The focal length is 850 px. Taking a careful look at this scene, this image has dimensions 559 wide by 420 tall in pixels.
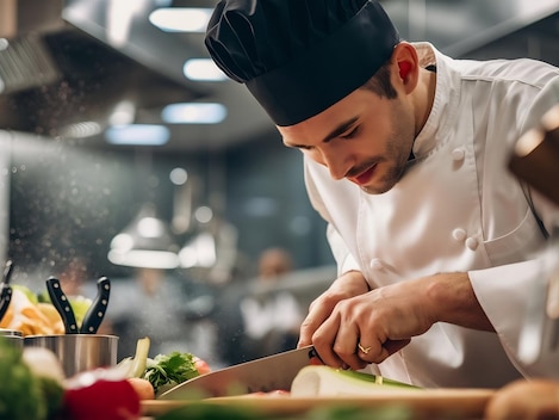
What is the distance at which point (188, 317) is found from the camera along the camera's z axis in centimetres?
470

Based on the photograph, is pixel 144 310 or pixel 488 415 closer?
pixel 488 415

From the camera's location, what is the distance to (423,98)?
165 cm

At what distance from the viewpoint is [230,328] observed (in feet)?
14.9

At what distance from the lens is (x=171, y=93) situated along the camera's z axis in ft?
10.9

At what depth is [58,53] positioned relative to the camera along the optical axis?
2737mm

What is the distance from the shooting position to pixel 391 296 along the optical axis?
1.32 m

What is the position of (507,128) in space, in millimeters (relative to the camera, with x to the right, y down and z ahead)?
(427, -153, 1593)

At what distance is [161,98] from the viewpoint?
333cm

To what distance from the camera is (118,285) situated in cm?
477

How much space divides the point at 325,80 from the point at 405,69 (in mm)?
185

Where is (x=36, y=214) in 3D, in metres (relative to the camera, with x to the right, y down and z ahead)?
(-0.81, 0.01, 2.80)

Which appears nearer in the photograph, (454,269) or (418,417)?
(418,417)

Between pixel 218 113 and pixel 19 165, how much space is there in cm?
348

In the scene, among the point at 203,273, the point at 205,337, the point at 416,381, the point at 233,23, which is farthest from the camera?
the point at 203,273

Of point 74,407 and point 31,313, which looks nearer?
point 74,407

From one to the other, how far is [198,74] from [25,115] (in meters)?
1.16

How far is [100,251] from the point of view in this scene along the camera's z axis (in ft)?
9.52

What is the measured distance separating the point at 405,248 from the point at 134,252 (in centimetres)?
376

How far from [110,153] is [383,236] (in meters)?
2.76

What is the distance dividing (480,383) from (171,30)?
2442mm

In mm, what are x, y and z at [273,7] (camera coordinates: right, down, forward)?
(-10, -350, 1466)

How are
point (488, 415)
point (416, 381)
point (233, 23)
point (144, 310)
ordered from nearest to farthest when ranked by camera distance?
point (488, 415) → point (233, 23) → point (416, 381) → point (144, 310)
